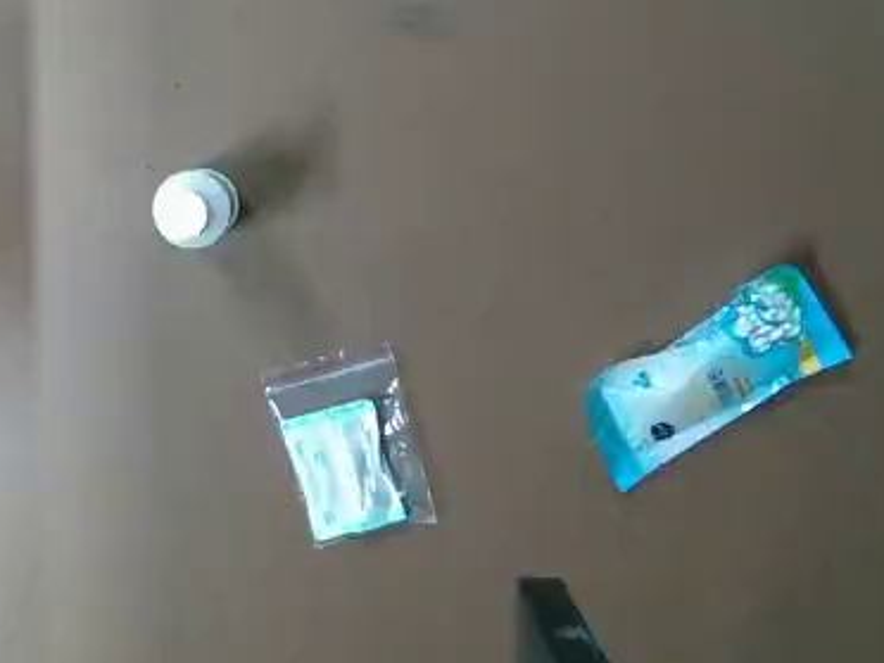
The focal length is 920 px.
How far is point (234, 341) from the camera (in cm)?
61.6
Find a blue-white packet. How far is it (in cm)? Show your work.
Position in the image: (654, 405)
Endpoints: (598, 439), (823, 306)
Span in the image = sqrt((823 - 598)^2 + (439 - 306)^2) = 261 px
Real span ≈ 16.6 cm
Depth = focal length * real span / span in the image = 920 * 16.6 / 261 = 58.5 cm
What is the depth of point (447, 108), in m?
0.592
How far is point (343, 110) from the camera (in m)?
0.595
